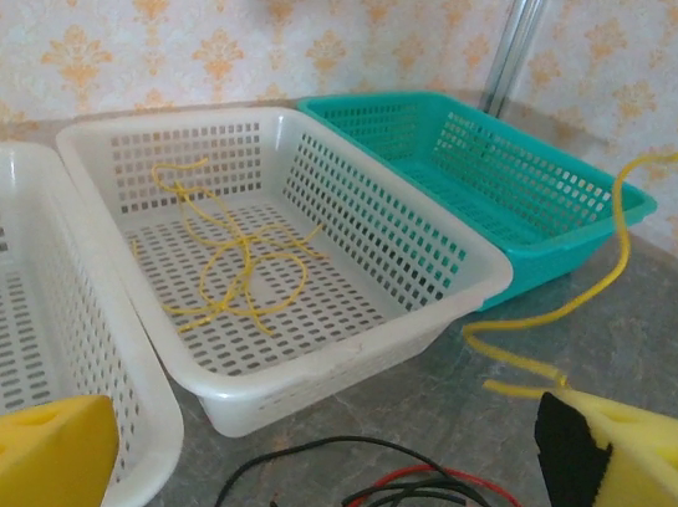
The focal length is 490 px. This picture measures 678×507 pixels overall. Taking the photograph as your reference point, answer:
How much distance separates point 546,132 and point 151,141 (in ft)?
1.988

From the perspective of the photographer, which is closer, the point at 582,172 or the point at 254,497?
the point at 254,497

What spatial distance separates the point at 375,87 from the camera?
0.674m

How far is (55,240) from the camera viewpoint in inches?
14.09

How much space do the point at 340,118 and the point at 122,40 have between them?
0.921 feet

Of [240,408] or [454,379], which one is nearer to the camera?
[240,408]

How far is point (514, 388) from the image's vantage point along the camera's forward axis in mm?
418

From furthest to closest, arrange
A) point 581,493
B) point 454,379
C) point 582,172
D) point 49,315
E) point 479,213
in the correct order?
point 479,213 > point 582,172 > point 454,379 > point 49,315 > point 581,493

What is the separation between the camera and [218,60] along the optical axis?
1.695 ft

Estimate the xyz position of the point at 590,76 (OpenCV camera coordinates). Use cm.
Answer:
(36.3, -25.7, 71.0)

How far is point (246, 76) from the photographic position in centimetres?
54.9

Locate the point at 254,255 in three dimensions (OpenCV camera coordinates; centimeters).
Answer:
(-8.5, 0.2, 49.0)

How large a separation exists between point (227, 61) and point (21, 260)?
28.8 cm

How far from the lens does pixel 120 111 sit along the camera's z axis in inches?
19.02

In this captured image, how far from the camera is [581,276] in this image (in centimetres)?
57.8

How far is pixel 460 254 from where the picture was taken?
0.403m

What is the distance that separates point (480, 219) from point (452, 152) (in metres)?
0.124

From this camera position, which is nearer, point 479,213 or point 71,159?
point 71,159

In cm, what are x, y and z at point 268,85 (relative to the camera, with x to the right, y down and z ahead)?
(-8.5, -20.1, 57.2)

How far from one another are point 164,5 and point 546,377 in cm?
49.2

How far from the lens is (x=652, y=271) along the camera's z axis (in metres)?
0.619

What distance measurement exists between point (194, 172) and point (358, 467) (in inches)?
13.57

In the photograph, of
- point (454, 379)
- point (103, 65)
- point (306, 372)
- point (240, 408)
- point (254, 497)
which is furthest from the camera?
point (103, 65)
